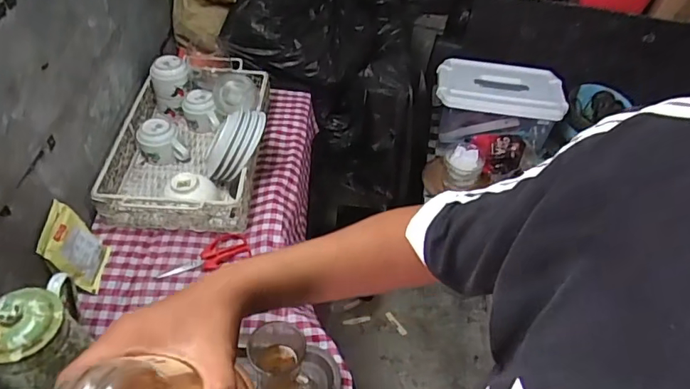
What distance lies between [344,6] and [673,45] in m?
1.01

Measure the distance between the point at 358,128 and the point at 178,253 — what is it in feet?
2.06

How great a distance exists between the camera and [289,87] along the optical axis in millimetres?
1200

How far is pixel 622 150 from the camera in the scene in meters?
0.27

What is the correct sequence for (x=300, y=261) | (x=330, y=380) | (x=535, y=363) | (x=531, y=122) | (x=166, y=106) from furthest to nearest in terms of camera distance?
1. (x=531, y=122)
2. (x=166, y=106)
3. (x=330, y=380)
4. (x=300, y=261)
5. (x=535, y=363)

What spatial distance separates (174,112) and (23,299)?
1.873 ft

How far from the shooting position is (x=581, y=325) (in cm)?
25.5

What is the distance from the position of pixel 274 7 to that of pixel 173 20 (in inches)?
9.64

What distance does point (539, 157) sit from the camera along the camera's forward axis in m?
1.55

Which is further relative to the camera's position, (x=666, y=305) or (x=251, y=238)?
(x=251, y=238)

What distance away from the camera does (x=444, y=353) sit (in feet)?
5.05

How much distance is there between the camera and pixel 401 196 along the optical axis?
1.38m

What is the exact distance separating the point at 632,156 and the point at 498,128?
1.31 m

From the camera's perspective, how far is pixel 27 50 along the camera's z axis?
674 millimetres

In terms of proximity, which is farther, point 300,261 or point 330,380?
point 330,380

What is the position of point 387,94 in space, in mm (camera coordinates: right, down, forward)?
(102, -241, 1205)

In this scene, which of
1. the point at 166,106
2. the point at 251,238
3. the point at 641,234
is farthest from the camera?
the point at 166,106

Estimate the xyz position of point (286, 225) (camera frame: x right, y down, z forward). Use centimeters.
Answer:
(-10.7, 5.7, 91.3)

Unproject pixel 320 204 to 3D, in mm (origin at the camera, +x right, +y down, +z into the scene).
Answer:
(-72, 28, 1468)

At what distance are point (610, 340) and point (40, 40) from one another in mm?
772

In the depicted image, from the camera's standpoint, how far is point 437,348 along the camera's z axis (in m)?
1.54

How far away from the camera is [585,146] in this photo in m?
0.29
